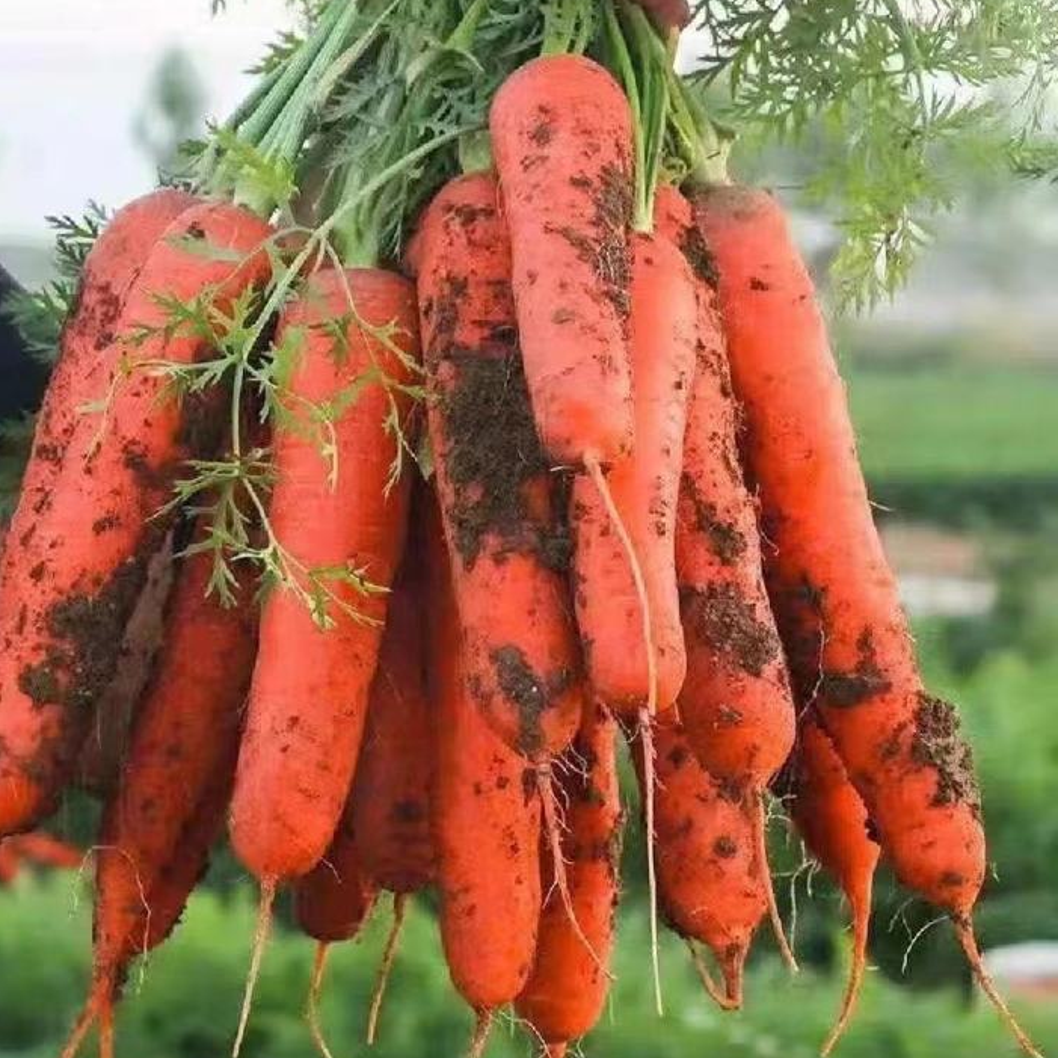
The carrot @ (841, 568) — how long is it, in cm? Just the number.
24.0
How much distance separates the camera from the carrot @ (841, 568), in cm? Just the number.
71.1
